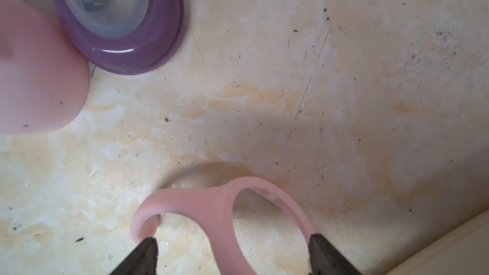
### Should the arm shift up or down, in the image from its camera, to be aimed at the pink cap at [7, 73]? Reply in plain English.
Up from the camera's view.

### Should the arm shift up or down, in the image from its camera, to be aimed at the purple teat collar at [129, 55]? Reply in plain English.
Up from the camera's view.

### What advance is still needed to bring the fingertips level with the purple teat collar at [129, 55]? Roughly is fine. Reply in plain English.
5 centimetres ahead.

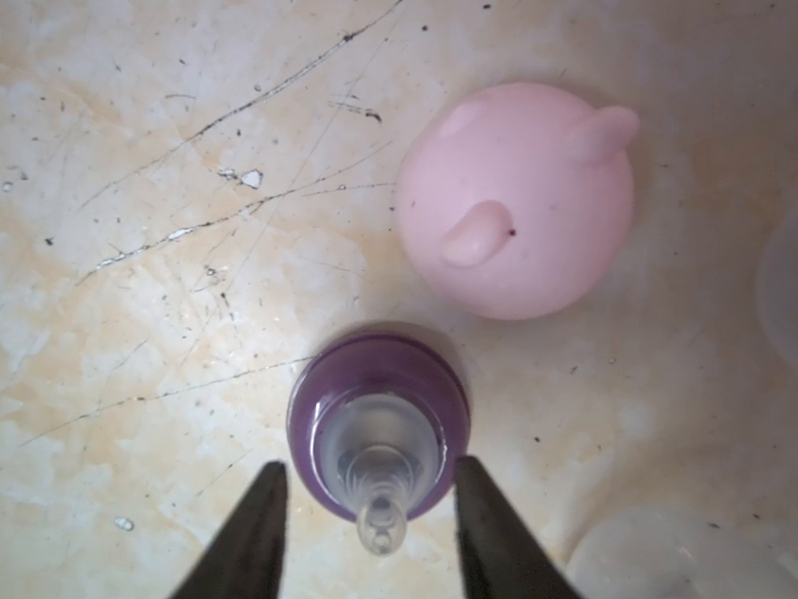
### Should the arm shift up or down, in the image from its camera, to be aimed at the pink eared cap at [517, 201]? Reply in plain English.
Up from the camera's view.

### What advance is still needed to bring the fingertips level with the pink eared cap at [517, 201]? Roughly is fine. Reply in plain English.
3 centimetres ahead.

